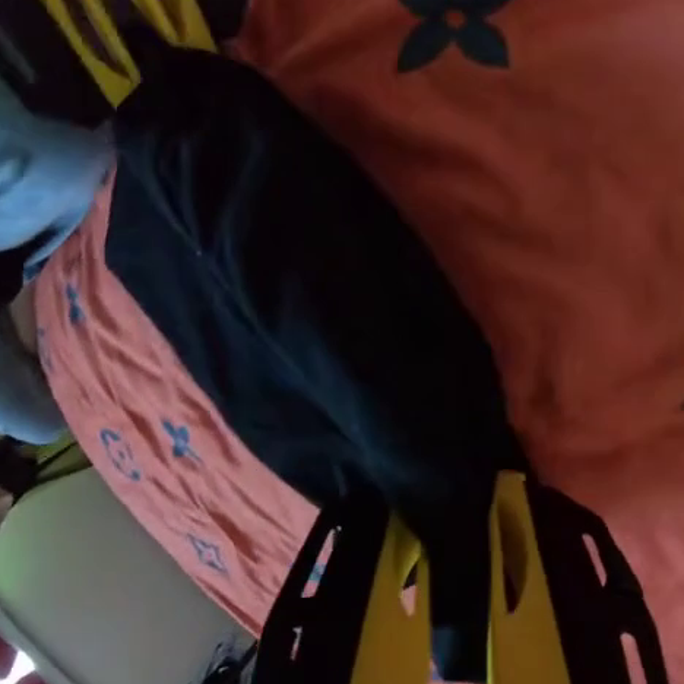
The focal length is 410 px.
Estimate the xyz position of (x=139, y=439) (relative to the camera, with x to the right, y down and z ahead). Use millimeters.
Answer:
(-218, 88, 413)

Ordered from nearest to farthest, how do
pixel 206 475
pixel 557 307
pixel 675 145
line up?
pixel 675 145
pixel 557 307
pixel 206 475

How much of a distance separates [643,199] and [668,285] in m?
0.035

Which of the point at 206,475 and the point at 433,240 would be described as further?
the point at 206,475

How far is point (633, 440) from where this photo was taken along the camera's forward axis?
6.00 inches

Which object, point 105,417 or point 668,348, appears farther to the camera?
point 105,417

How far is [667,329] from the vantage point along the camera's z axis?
13.0cm

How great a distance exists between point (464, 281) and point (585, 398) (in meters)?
0.075

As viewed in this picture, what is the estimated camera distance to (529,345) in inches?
6.58

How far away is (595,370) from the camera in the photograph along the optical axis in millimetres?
154

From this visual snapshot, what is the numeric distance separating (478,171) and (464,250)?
3.3 cm

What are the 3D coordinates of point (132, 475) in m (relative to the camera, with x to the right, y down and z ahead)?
(-0.271, 0.147, 0.477)

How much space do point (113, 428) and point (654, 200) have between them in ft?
1.696

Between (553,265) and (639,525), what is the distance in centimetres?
14.6

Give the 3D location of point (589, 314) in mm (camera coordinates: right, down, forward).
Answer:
(98, -16, 148)

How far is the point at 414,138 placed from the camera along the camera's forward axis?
0.161 metres

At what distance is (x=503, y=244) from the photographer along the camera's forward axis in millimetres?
159

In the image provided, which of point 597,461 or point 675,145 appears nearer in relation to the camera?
point 675,145

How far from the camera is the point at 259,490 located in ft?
1.068

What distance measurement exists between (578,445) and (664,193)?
12.0 centimetres

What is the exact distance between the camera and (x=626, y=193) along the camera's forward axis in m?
0.125

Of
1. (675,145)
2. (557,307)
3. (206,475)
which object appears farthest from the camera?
(206,475)

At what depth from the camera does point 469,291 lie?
0.567 feet
